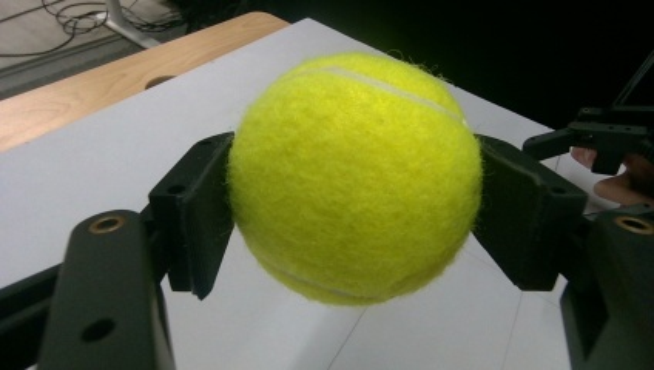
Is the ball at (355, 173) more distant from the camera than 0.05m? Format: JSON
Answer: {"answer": true}
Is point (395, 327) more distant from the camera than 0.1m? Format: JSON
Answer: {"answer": true}
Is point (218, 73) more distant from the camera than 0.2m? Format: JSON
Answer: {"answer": true}
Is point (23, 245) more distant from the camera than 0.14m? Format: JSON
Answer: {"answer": true}
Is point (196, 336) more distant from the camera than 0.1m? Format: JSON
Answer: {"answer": true}
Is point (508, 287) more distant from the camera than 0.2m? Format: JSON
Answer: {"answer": true}
